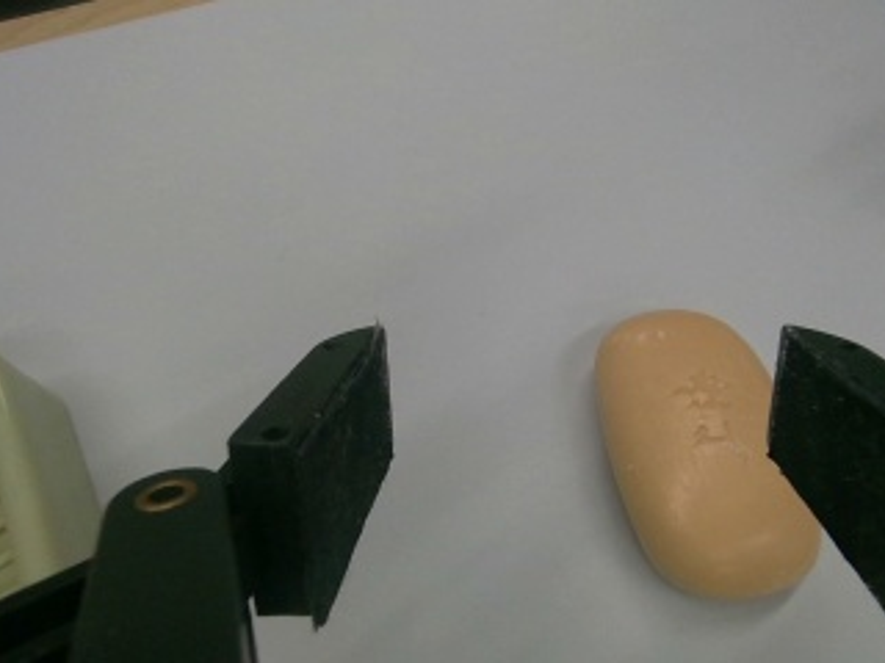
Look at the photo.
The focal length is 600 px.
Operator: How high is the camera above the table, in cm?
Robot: approx. 17.3 cm
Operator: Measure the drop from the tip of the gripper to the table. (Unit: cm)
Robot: approx. 7.9 cm
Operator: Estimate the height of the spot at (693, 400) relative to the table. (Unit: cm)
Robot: approx. 2.4 cm
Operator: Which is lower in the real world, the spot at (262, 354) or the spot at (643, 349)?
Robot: the spot at (262, 354)
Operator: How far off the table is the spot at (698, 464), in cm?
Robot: approx. 2.4 cm
